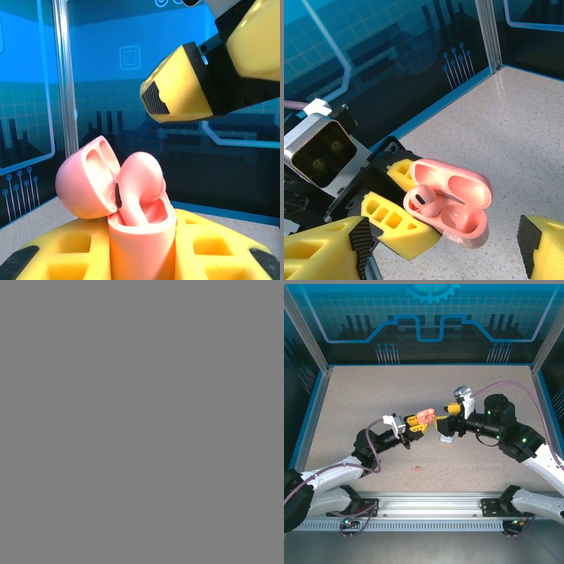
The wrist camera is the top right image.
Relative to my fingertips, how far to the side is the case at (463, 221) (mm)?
right 13

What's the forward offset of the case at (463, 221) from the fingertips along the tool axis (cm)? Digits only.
3.8

